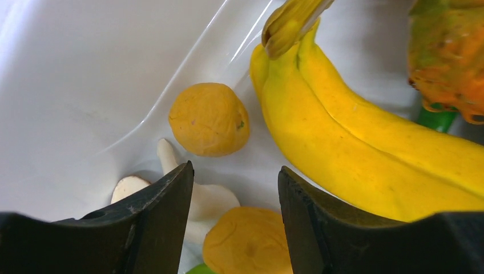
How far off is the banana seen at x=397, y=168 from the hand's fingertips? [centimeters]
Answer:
9.5 centimeters
